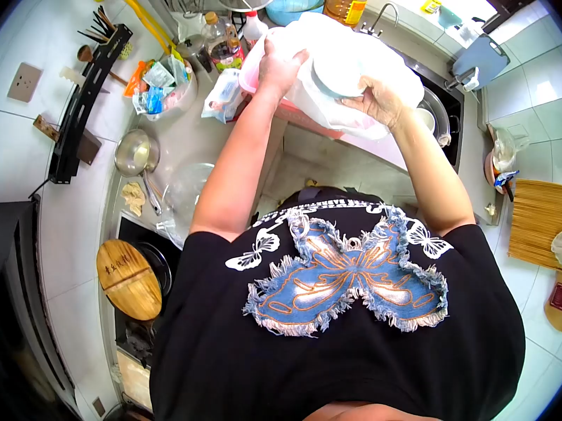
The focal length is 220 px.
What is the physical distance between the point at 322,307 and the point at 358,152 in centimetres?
145.1

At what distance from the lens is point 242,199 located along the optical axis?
326 millimetres

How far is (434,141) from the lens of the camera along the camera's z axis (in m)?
0.280

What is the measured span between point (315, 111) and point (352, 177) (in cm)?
114.8

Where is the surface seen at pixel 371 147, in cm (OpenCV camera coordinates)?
(30.7, -21.3, 66.6)

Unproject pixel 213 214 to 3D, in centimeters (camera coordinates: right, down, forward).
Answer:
(-10.0, 0.7, 31.0)

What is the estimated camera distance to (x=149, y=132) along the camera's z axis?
66.6 cm

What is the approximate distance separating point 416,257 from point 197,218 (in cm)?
29.3

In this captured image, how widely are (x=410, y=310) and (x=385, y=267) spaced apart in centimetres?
5.1

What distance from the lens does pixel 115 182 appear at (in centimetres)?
66.5

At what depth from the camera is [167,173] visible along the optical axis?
0.655m

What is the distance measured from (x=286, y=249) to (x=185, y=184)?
52.7 cm

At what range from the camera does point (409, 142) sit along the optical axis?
306 mm

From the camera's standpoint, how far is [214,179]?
307 millimetres

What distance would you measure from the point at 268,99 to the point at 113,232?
85.0cm

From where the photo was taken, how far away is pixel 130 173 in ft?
1.943

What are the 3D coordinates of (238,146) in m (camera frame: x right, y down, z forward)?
(-0.061, -0.092, 0.298)

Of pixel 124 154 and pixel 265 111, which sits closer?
pixel 265 111

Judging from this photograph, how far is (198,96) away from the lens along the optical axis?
0.654 metres
